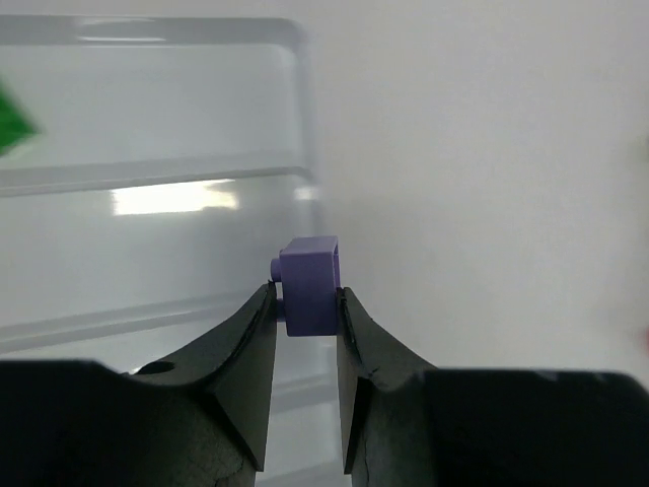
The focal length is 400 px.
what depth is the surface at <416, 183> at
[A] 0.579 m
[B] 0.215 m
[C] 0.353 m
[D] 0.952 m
[C] 0.353 m
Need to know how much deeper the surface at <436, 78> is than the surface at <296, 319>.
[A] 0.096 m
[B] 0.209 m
[B] 0.209 m
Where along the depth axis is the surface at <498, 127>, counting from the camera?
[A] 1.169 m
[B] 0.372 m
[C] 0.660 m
[B] 0.372 m
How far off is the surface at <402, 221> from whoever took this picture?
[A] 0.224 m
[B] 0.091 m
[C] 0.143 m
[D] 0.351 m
[D] 0.351 m
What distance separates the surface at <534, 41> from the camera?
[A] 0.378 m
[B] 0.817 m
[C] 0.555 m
[A] 0.378 m
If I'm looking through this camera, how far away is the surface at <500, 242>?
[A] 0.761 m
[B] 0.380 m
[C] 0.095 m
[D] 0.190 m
[B] 0.380 m
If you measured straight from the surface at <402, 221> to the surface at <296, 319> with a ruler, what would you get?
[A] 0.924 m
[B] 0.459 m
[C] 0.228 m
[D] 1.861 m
[C] 0.228 m
